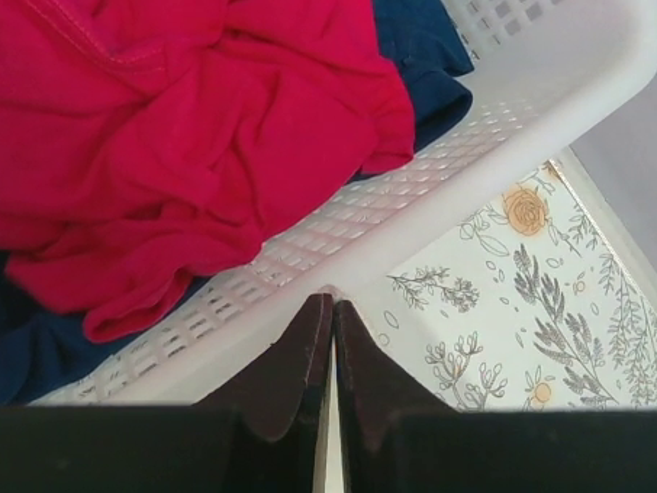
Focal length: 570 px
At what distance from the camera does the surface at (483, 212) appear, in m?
~0.323 m
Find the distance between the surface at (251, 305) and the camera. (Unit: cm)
~18.5 cm
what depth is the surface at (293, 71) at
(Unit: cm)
~25.0 cm
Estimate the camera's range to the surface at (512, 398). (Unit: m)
~0.316 m
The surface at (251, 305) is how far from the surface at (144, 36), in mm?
~124 mm
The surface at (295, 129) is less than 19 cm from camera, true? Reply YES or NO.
NO
